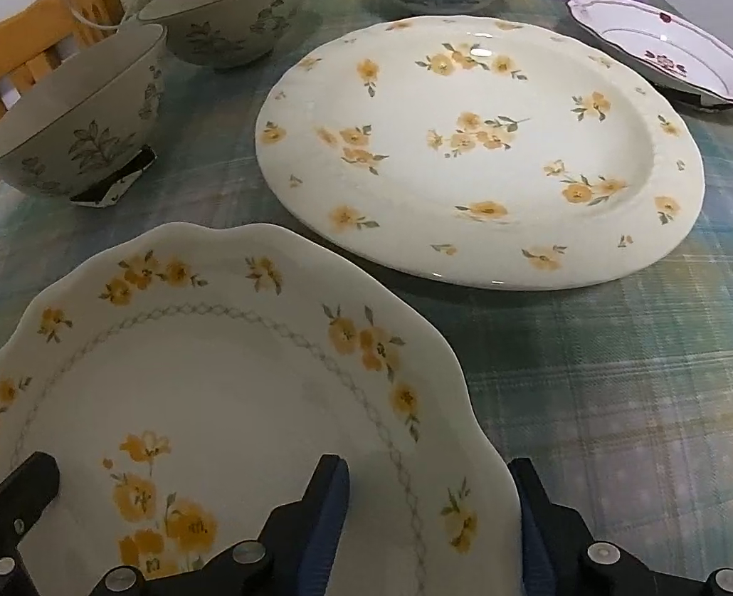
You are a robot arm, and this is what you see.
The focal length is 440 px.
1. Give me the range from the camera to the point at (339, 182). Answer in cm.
approximately 15.8 cm
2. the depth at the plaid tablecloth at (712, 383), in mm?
approximately 132 mm
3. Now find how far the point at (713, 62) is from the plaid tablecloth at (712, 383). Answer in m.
approximately 0.319 m
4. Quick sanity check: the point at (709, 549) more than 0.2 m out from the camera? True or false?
false
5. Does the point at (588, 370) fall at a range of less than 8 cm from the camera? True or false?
false
